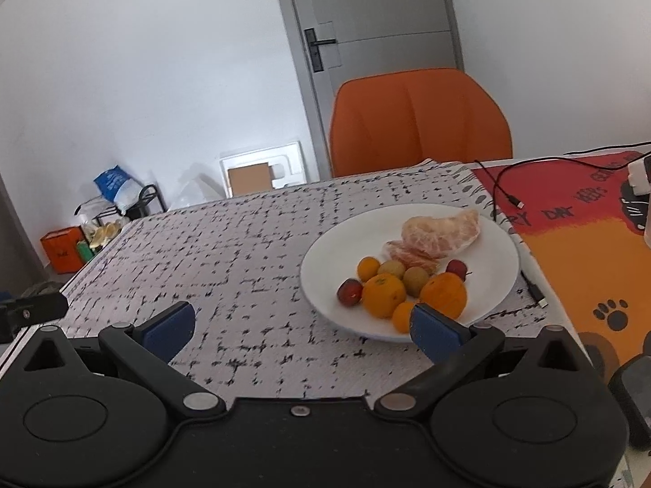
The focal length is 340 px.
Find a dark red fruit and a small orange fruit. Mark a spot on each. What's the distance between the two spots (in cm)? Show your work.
Dark red fruit: at (349, 291), depth ~ 29.0 cm
Small orange fruit: at (384, 291), depth ~ 26.5 cm
Offset in the image plane ~ 2.6 cm
Depth offset = 29.0 - 26.5 = 2.5 cm
Distance = sqrt(offset in the image plane**2 + depth offset**2) = sqrt(2.6**2 + 2.5**2) = 3.6 cm
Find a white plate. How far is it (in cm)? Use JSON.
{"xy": [334, 255], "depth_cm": 34.6}
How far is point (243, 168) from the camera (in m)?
1.816
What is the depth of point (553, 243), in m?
0.306
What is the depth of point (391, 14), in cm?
140.2
